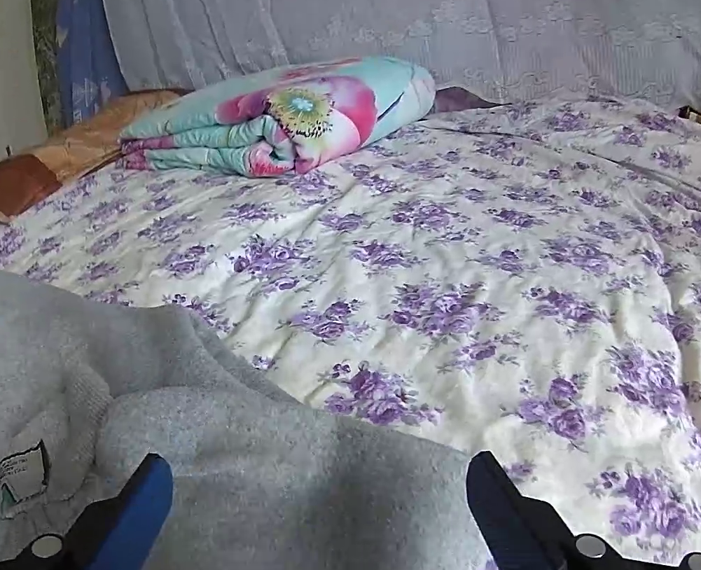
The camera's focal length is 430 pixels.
the spot at (x=431, y=335) z distance from camera (metres): 0.275
the spot at (x=252, y=262) depth (metres): 0.377
distance from camera to the spot at (x=504, y=349) (metres): 0.255
viewer distance to the spot at (x=205, y=333) (metres): 0.241
